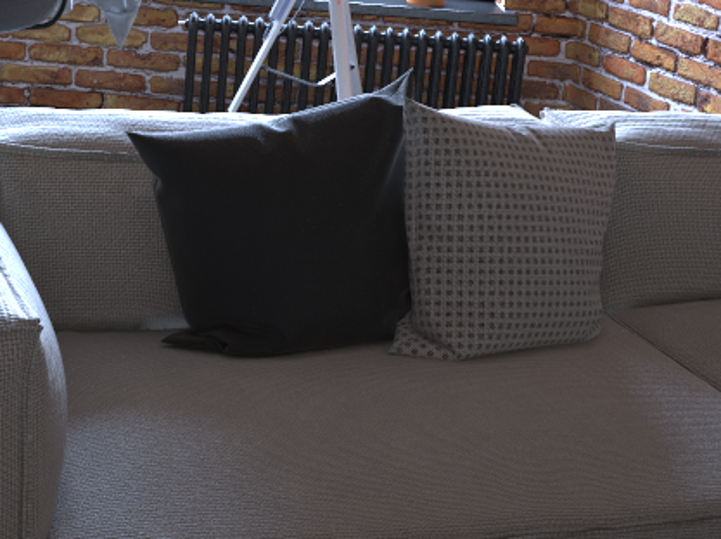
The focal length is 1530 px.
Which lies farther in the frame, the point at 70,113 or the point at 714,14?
the point at 714,14

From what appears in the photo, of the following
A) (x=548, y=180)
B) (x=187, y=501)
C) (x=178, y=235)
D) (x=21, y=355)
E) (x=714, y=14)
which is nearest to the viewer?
(x=21, y=355)

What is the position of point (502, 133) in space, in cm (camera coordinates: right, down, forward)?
(22, -21, 235)

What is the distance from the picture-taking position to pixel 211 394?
2079 mm

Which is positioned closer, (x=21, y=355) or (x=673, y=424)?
(x=21, y=355)

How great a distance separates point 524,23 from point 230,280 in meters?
2.93

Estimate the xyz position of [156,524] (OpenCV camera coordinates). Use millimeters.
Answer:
(-235, 293, 1773)

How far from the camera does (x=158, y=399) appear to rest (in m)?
2.05

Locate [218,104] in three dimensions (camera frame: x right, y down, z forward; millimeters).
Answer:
(-437, -509, 4690)

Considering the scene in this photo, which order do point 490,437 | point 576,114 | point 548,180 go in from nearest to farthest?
point 490,437 < point 548,180 < point 576,114

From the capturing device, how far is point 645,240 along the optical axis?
269 centimetres

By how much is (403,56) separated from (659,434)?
2.71m

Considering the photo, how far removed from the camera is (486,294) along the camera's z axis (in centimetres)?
228

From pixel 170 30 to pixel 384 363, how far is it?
2.85m

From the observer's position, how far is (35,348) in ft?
5.23

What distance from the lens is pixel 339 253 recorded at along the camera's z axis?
225cm

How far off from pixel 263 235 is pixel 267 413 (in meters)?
0.29

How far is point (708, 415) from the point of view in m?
2.22

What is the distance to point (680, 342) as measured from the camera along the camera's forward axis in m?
2.55

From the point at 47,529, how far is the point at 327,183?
742 millimetres

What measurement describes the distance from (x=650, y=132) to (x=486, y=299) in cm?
62

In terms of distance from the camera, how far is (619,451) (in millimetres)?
2072

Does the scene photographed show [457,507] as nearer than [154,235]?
Yes
